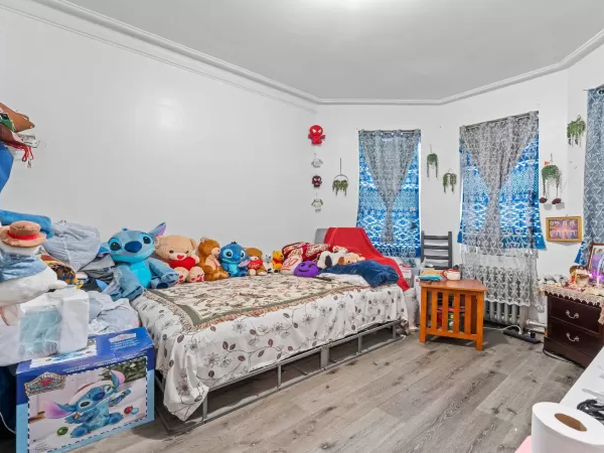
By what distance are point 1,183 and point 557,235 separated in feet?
14.4

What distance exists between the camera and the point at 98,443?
163 centimetres

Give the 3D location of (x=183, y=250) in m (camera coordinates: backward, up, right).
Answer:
(-2.90, -0.22, -1.06)

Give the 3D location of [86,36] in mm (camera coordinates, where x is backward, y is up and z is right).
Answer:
(-2624, 1532, -1724)

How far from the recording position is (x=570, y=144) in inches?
109

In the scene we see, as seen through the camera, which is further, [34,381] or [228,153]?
[228,153]

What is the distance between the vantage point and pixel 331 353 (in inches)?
105

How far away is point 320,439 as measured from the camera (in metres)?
1.61

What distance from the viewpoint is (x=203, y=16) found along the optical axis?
8.24 feet

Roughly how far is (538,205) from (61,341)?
4.02 metres

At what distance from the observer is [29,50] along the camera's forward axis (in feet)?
7.94

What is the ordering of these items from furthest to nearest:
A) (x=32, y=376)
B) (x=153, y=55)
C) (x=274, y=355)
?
(x=153, y=55), (x=274, y=355), (x=32, y=376)

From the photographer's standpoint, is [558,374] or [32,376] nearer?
[32,376]

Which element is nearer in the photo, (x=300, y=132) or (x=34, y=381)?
(x=34, y=381)

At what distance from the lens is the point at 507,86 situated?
128 inches

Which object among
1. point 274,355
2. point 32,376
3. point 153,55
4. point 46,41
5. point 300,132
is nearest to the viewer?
point 32,376

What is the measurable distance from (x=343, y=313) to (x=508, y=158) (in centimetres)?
252

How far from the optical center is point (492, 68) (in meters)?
3.00

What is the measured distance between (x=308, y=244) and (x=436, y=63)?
2315 millimetres

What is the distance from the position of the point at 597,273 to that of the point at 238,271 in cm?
312

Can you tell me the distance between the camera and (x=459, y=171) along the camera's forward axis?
363 centimetres

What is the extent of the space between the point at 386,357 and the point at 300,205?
86.2 inches

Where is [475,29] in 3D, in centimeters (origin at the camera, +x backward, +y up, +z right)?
(-242, 163, 144)
